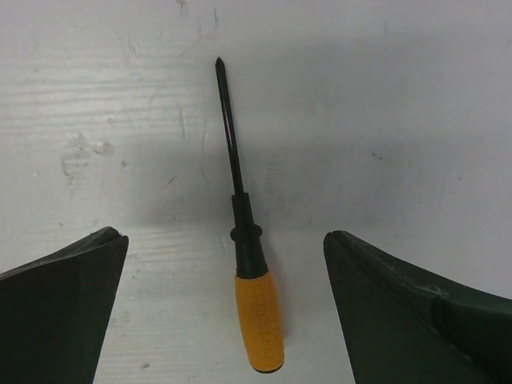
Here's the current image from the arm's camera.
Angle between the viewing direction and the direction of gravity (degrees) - 16 degrees
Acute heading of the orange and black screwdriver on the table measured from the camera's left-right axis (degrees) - 84 degrees
